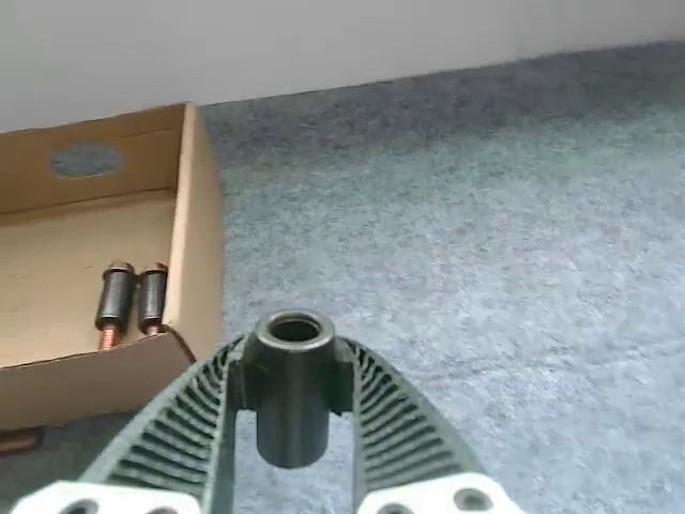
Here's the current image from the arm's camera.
Input: please estimate depth for the point at (457, 88)
(Unit: cm) Digits only.
Output: 42.7
Input: Give the depth of the point at (264, 311) relative to the camera. (Unit: cm) Digits only.
Output: 28.4
Input: What is the true 3D distance from the point at (338, 133) to the point at (264, 311)? (Unit: cm) Digits only.
Output: 18.1
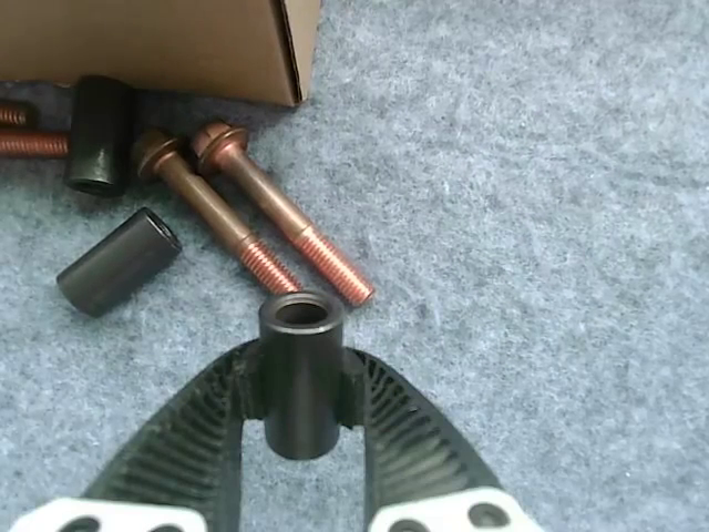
Input: please estimate depth for the point at (152, 160)
(Unit: cm) Digits only.
Output: 15.6
Input: Give the depth of the point at (656, 143) relative to the camera. (Unit: cm) Digits only.
Output: 16.9
Input: What is the true 3D distance from the point at (152, 160) to the point at (656, 143)? (Unit: cm) Digits only.
Output: 16.4
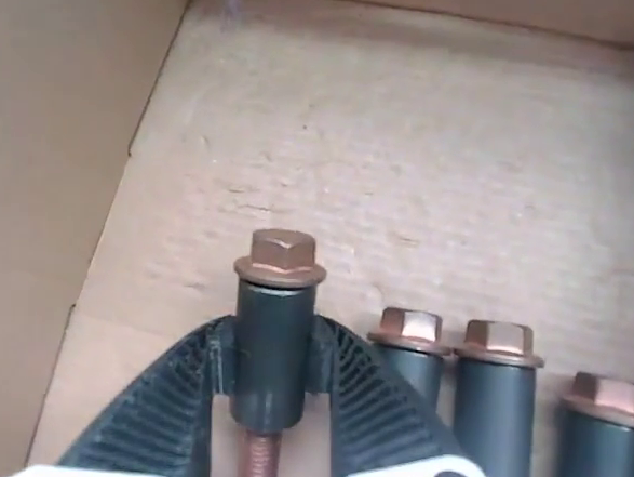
Input: please estimate depth for the point at (245, 381)
(Unit: cm) Digits only.
Output: 11.0
Input: Give the depth of the point at (313, 305) relative to the camera. (Unit: cm) Digits only.
Output: 11.3
Input: What is the true 3D distance from the point at (453, 285) to the point at (471, 297)? (Unit: cm) Digits only.
Output: 0.6
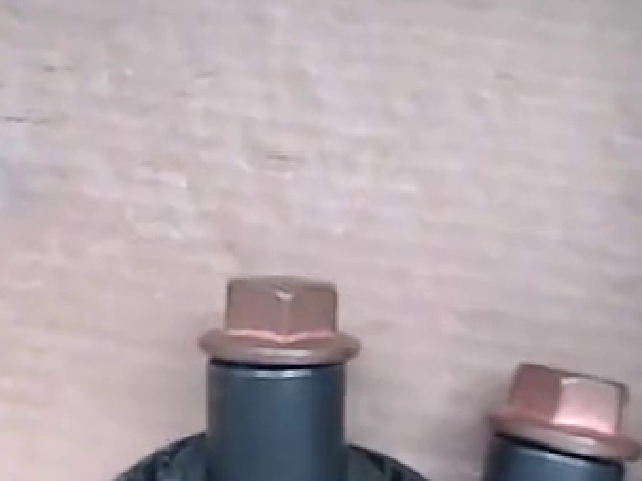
Input: please estimate depth for the point at (294, 262)
(Unit: cm) Digits only.
Output: 13.2
Input: Give the depth of the point at (80, 389) relative to the camera. (Unit: cm) Digits only.
Output: 13.5
Input: What is the true 3D distance from the point at (294, 262) to the point at (285, 106)? (Unit: cm) Digits only.
Output: 2.5
